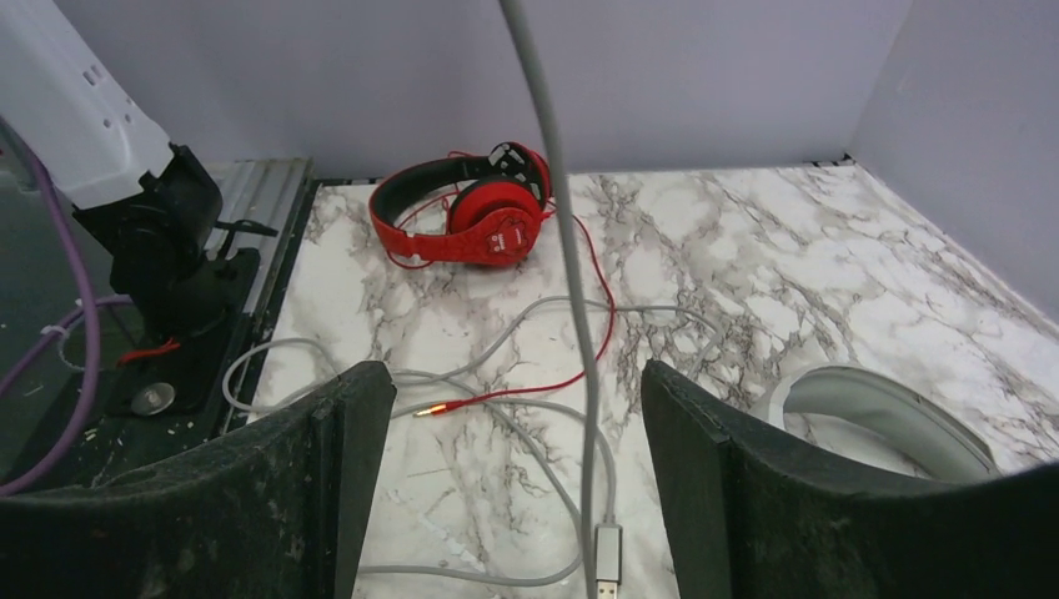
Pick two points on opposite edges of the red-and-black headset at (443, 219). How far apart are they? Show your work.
Real span ≈ 17.7 cm
Edges: (378, 236), (549, 193)
Apparent span = √((549 - 378)² + (236 - 193)²) = 176 px
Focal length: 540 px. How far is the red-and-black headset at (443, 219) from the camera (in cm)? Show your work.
Depth = focal length × real span / apparent span = 540 × 17.7 / 176 = 54.3 cm
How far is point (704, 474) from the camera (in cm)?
9.2
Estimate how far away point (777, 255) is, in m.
0.573
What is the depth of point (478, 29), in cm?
60.8
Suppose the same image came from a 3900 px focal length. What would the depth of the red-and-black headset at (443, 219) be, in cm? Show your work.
Depth = focal length × real span / apparent span = 3900 × 17.7 / 176 = 392.2 cm
